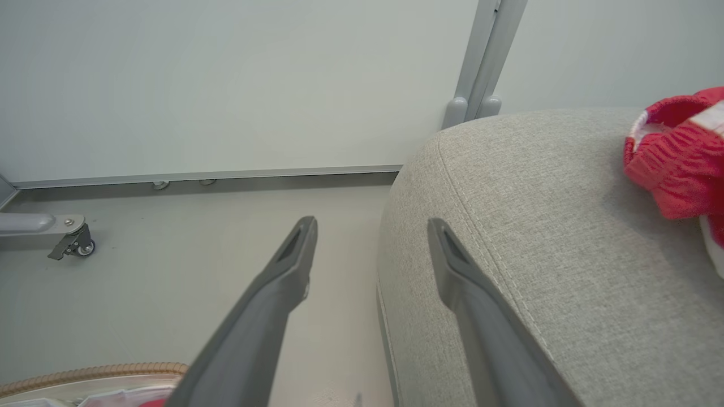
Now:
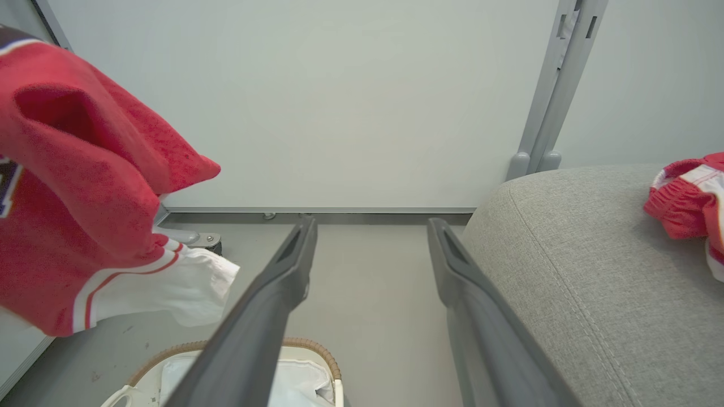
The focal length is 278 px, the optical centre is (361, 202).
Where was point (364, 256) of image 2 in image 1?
[282, 229]
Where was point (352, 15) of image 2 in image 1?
out of view
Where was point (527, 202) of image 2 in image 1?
[460, 161]
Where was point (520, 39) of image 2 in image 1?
out of view
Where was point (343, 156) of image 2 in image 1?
[239, 103]
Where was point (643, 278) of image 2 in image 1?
[625, 281]
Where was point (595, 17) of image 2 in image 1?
out of view
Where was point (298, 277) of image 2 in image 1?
on the gripper
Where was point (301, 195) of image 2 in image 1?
[194, 158]
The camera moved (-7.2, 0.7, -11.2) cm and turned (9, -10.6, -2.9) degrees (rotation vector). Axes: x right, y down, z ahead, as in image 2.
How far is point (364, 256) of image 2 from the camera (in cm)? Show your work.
Same point in image 1: (282, 229)
Lens distortion: small
Corrected for the turn = (282, 229) rotated by (-9, 10.6, 2.9) degrees = (332, 270)
Parallax in x = 332 - 364 = -32 px
Pixels from centre = 332 - 361 = -29 px
Depth = (focal length × move right - pixels from centre × move ahead) / parallax = (278 × (-7.2) - (-29) × (-11.2)) / (-32) = (-2001.6 - 324.8) / (-32) = -2326.4 / (-32) = 72.7 cm
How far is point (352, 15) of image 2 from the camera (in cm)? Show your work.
Same point in image 1: out of view, so can't triangulate
Estimated depth ≈ 48.5 cm
